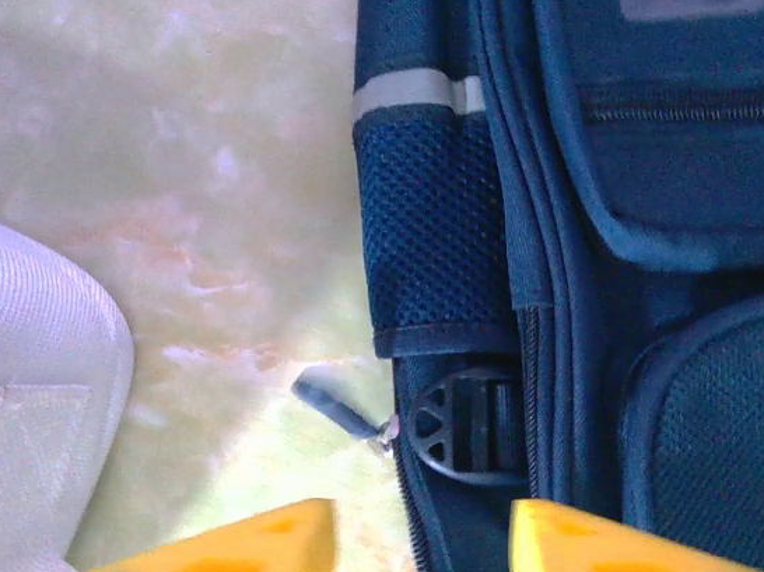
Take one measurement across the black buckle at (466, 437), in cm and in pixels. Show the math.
Physical span ≈ 3.0 cm
Edges: (466, 371), (466, 481)
Apparent span = 481 - 371 = 110 px
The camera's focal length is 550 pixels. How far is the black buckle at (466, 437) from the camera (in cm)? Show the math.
Depth = focal length * physical span / apparent span = 550 * 3.0 / 110 = 15.0 cm
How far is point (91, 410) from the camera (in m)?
0.17
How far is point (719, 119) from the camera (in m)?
0.14
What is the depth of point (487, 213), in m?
0.15
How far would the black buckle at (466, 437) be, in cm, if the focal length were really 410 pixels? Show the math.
Depth = focal length * physical span / apparent span = 410 * 3.0 / 110 = 11.2 cm
